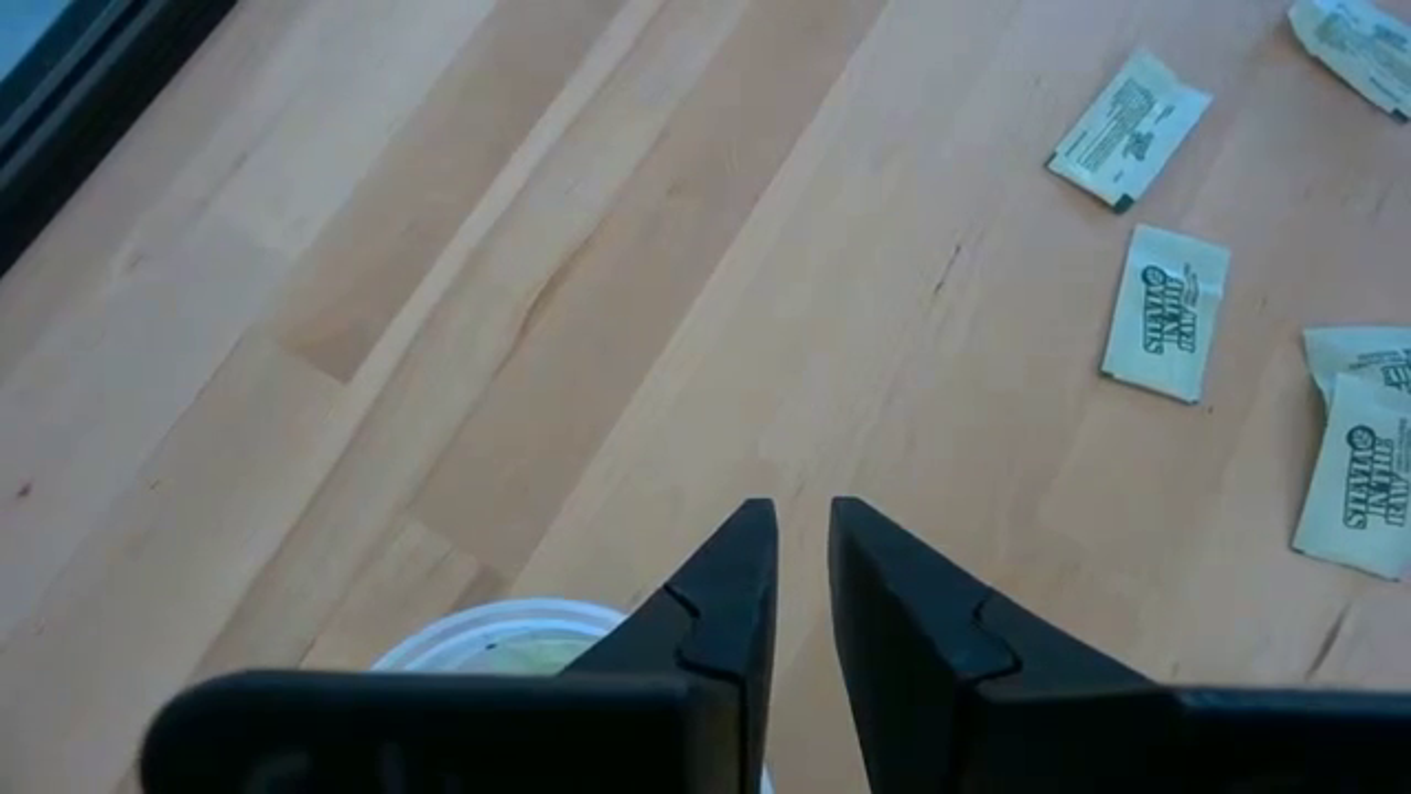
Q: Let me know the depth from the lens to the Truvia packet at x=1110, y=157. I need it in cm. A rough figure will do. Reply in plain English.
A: The Truvia packet at x=1110, y=157 appears at a camera distance of 27 cm.
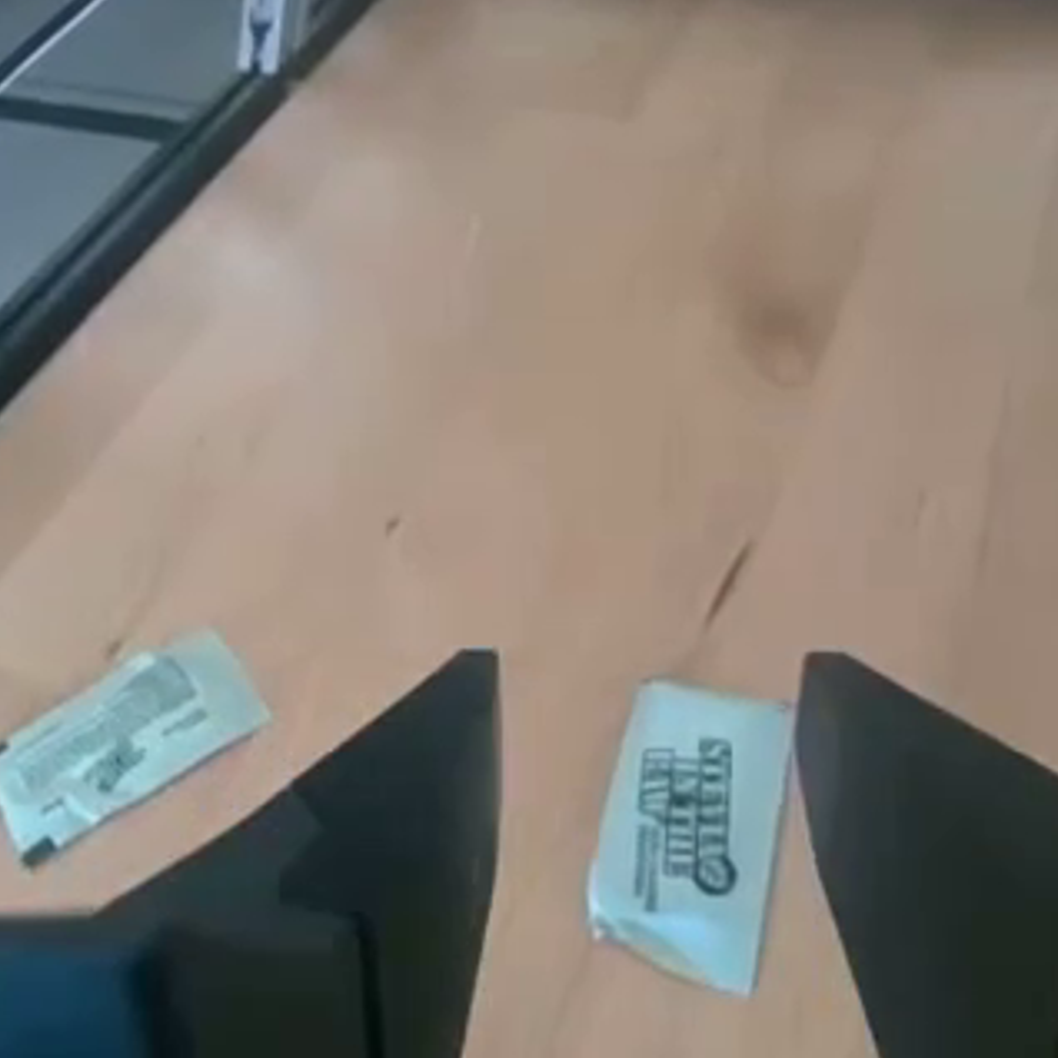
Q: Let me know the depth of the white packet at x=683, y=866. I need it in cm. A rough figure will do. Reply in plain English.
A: The white packet at x=683, y=866 appears at a camera distance of 21 cm.
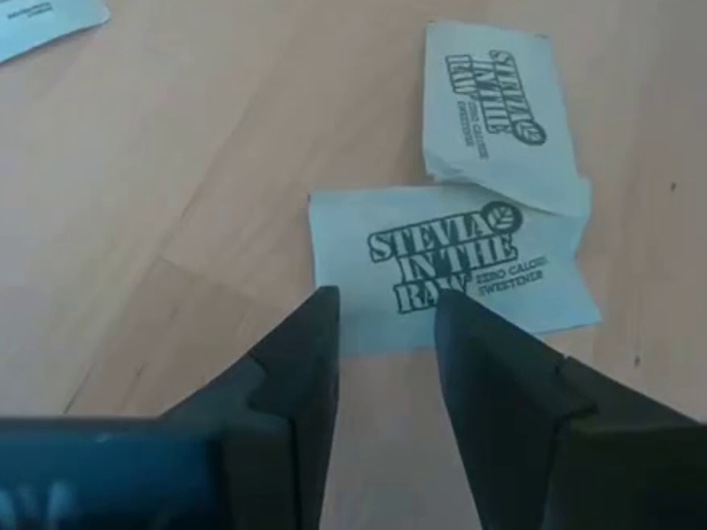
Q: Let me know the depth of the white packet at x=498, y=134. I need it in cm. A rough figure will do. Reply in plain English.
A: The white packet at x=498, y=134 appears at a camera distance of 12 cm.
